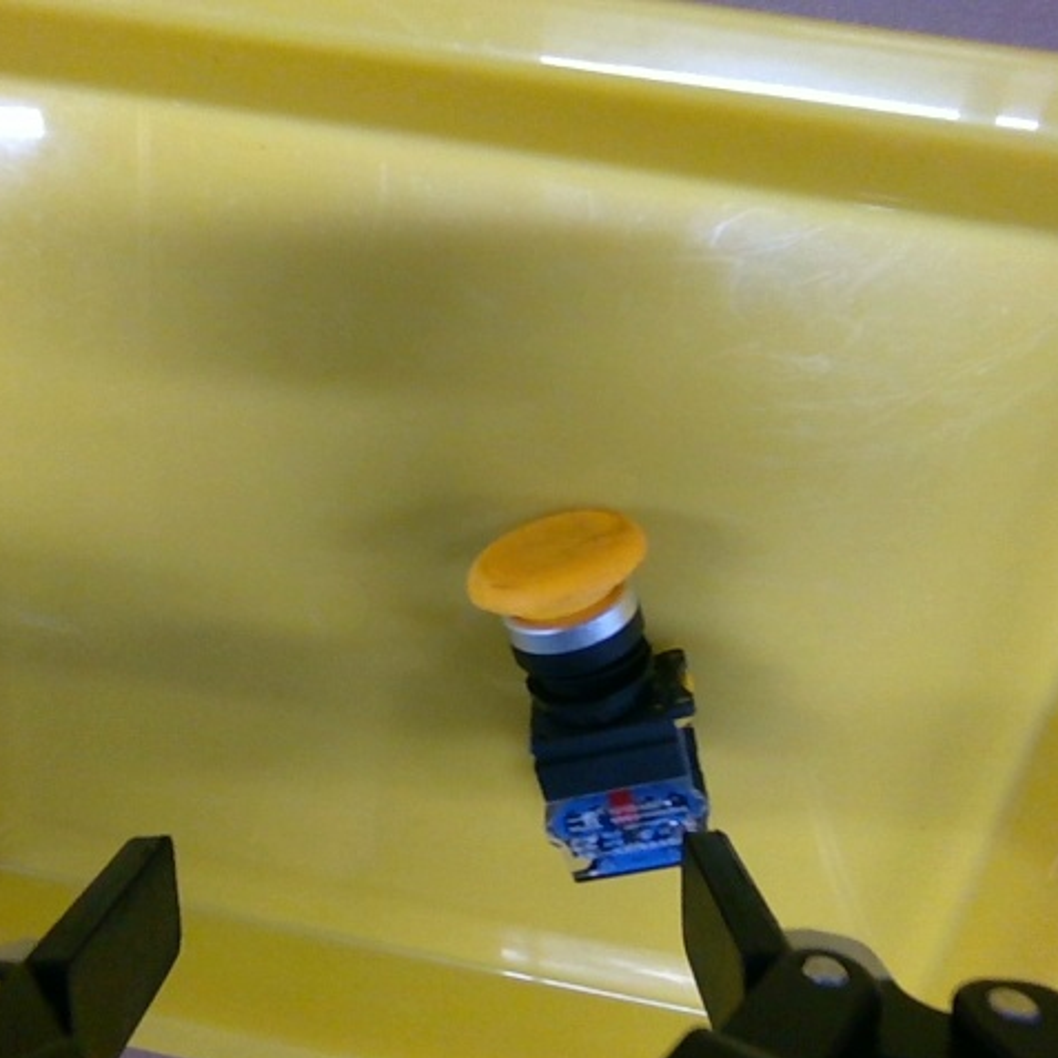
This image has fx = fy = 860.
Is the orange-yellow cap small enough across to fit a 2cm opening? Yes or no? no
